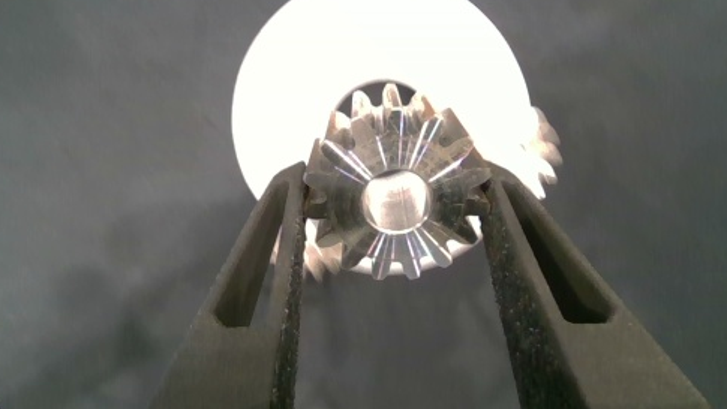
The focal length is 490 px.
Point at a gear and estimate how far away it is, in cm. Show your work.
Location: (396, 171)
Endpoints: (372, 262), (426, 99)
Span in pixels = sqrt((426 - 372)**2 + (262 - 99)**2) = 172 px
Physical span ~ 4.1 cm
Distance from the camera = focal length * physical span / span in pixels = 490 * 4.1 / 172 = 11.7 cm
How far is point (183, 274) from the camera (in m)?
0.265
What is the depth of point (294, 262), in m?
0.093
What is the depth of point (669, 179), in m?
0.233
